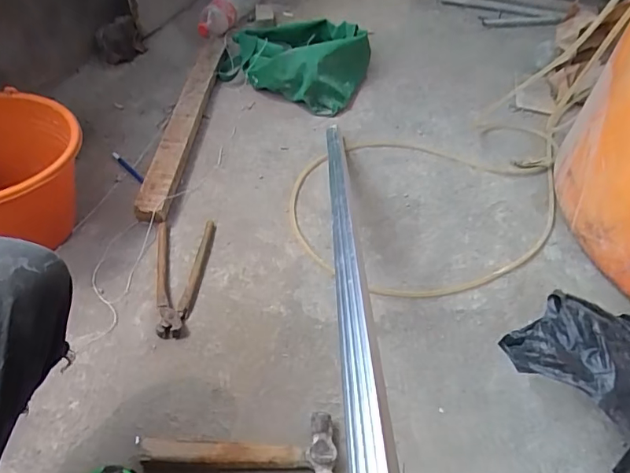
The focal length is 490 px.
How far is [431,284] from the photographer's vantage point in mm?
869

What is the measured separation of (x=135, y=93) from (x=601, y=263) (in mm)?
1157

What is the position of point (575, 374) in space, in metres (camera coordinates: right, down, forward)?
(0.337, 0.179, 0.650)

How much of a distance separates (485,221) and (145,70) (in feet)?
3.109

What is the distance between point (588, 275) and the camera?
2.910ft

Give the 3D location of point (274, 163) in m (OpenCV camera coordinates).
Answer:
(-0.090, -0.163, 1.089)

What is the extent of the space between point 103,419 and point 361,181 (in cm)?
64.2

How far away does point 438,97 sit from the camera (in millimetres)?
1243

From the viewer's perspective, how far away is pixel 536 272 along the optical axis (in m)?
0.892

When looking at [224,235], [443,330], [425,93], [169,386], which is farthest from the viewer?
[425,93]

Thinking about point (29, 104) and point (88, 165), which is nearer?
point (29, 104)

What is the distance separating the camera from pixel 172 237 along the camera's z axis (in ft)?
3.010

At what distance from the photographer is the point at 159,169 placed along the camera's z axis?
96.2 cm

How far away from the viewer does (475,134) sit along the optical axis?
1166mm

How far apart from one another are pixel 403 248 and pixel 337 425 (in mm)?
358

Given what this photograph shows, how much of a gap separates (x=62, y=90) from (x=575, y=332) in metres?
1.230

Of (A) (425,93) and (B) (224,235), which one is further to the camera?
(A) (425,93)

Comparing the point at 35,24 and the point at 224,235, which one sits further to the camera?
the point at 35,24

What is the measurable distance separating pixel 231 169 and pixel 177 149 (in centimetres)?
12.2

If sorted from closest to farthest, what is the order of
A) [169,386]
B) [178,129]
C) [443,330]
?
[169,386]
[443,330]
[178,129]

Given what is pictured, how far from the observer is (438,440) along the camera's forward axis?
0.686 meters

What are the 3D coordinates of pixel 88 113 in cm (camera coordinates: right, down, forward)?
(-55.8, -30.2, 118.8)

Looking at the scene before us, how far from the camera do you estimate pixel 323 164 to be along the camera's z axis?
1038 millimetres
